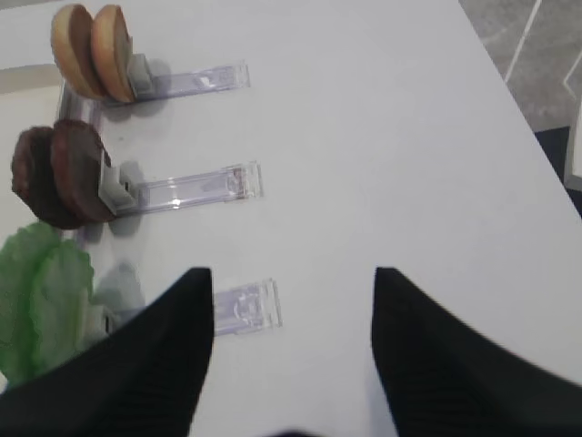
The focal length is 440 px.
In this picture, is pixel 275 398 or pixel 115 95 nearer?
pixel 275 398

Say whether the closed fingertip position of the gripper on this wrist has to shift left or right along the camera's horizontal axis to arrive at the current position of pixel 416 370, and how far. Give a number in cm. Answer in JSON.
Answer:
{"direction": "right", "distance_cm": 2.4}

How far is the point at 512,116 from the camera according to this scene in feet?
1.463

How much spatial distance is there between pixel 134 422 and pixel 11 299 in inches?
9.46

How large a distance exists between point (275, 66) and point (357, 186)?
0.189 metres

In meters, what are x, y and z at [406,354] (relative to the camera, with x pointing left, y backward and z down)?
(-0.023, -0.092, 0.031)

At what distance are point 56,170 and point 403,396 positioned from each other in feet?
1.075

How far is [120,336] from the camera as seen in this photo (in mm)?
83

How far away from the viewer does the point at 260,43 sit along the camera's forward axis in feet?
1.758

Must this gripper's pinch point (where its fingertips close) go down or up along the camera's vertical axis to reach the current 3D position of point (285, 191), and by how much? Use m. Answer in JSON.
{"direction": "up", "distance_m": 0.037}

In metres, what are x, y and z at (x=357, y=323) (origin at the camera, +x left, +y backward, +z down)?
(-0.050, -0.350, 0.094)

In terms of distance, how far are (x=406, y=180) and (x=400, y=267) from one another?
0.088 meters

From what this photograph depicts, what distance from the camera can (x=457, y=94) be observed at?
18.42 inches

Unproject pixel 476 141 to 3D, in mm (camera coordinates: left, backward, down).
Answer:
(-178, -434, -61)

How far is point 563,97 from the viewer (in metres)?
1.486

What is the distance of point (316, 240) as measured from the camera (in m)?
0.390

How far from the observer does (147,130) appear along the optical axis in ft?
1.556

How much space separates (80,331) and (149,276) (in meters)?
0.085

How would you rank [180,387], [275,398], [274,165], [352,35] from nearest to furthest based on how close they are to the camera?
1. [180,387]
2. [275,398]
3. [274,165]
4. [352,35]

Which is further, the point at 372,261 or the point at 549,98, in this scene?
the point at 549,98

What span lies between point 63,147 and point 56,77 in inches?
8.68

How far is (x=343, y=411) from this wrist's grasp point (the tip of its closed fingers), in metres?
0.235

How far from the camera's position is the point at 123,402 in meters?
0.062

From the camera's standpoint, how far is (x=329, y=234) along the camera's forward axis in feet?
1.288

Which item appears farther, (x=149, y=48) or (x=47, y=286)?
(x=149, y=48)

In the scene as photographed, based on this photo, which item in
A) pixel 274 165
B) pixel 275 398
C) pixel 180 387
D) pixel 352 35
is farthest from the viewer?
pixel 352 35

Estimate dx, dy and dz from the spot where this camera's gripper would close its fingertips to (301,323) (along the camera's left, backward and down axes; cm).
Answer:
(-0.7, -23.1, 7.0)
